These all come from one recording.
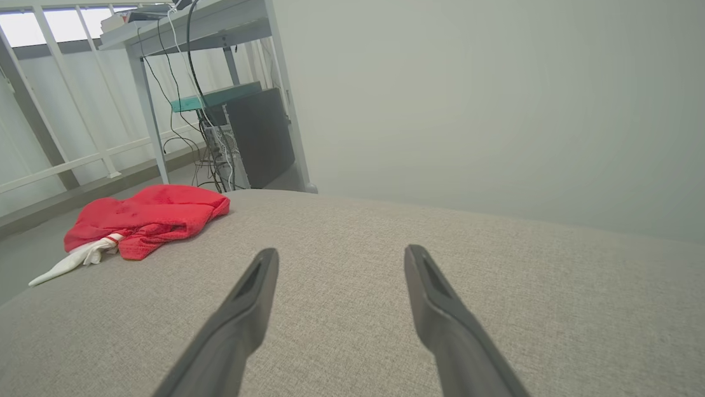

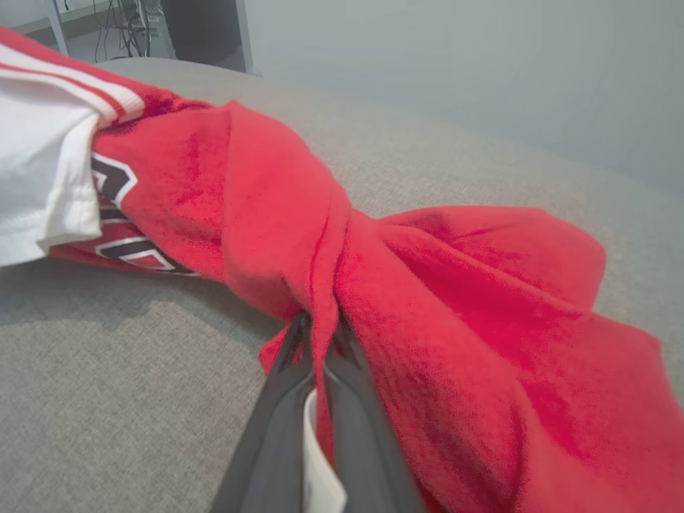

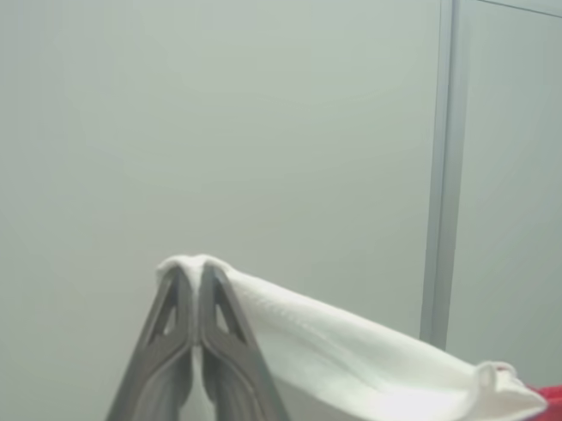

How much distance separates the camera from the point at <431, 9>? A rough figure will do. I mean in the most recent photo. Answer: Around 90 centimetres.
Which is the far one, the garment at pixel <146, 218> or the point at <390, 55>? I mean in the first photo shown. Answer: Looks like the point at <390, 55>.
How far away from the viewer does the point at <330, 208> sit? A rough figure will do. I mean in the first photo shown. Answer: 46 centimetres.
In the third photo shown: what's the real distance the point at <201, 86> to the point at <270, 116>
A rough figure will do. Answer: About 13 centimetres apart.
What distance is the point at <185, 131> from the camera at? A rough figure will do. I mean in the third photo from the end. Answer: That's 272 centimetres.
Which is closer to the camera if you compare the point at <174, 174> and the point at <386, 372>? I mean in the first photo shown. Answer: Closer: the point at <386, 372>
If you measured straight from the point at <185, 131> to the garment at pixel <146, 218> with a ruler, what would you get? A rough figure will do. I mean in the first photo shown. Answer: Close to 267 centimetres.
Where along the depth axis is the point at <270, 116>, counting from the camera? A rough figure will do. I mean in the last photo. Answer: Estimated at 78 centimetres.
